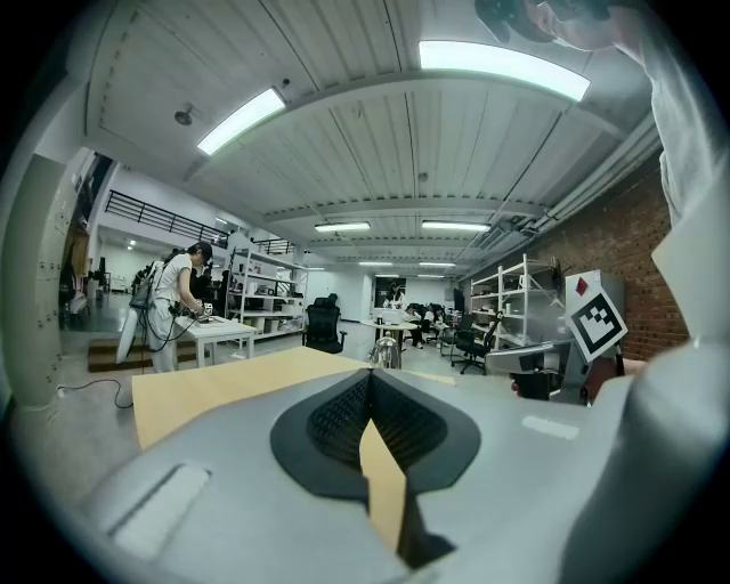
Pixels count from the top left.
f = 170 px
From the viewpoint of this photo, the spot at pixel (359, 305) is 195 inches away.
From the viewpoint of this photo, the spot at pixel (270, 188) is 95 inches away.
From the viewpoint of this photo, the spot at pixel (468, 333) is 109 inches away.
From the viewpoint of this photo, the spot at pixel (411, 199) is 101 inches away.
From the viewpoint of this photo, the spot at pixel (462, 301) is 173 inches away.
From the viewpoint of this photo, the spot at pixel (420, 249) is 190 inches away.
